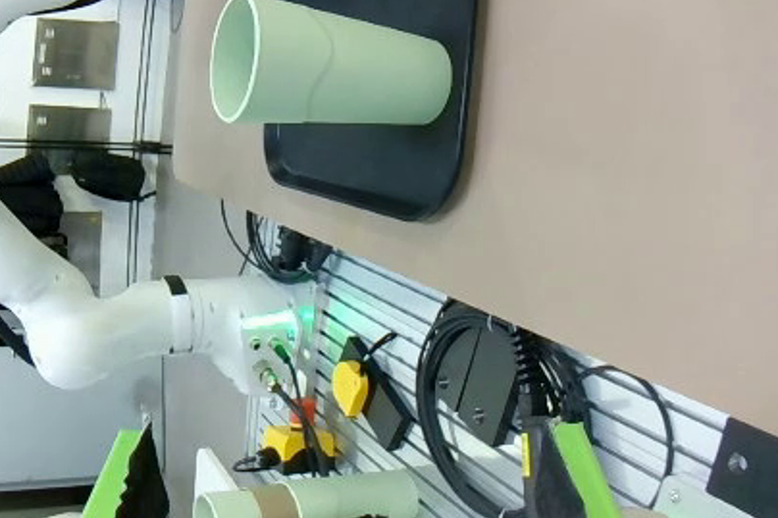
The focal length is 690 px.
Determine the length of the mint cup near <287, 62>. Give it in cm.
17.2
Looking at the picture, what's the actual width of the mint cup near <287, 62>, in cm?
7.4
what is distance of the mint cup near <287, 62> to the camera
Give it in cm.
42.0
